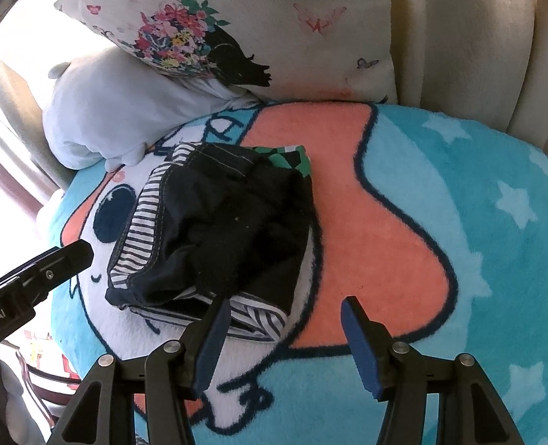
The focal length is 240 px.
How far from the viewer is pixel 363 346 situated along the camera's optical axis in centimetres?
7.3

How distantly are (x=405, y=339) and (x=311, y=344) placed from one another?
0.064m

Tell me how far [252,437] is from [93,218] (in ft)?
1.124

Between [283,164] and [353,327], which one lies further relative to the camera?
[283,164]

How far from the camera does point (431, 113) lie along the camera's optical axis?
0.692 feet

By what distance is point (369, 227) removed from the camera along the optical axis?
172 mm

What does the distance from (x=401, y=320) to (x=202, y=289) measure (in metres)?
0.132

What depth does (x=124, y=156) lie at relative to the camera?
31.2 centimetres

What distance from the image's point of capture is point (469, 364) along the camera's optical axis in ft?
0.159

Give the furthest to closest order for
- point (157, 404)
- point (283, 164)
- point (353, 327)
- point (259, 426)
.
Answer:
point (283, 164), point (259, 426), point (353, 327), point (157, 404)

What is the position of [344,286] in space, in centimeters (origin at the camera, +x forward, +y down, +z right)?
(15.6, 4.4, 4.9)

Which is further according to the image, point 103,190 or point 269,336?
point 103,190

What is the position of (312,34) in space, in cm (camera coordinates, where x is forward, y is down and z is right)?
(15.3, -16.0, 3.0)

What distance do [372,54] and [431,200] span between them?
0.501ft

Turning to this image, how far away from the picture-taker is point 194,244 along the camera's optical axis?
14.7 cm

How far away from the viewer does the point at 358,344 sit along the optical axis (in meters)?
0.077

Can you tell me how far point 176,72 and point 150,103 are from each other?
0.060 metres

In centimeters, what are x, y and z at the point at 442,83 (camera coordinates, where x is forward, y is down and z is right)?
(19.3, -17.0, 19.5)

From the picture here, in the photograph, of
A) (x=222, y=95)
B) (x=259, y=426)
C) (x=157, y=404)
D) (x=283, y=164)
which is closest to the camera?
(x=157, y=404)

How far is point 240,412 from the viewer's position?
125mm

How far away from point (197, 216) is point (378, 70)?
0.756 feet

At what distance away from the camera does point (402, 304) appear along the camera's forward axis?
13.8 cm

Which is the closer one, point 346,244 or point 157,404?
point 157,404
